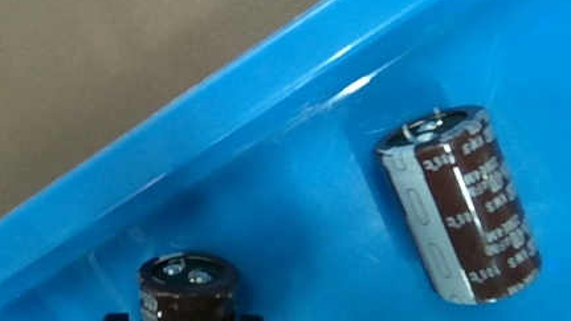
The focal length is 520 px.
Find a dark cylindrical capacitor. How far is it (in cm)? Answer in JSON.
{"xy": [447, 171], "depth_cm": 12.5}
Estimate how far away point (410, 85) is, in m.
0.148
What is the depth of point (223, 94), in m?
0.124
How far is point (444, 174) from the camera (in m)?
0.126
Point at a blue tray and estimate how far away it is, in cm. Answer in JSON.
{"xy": [504, 12], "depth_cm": 14.2}
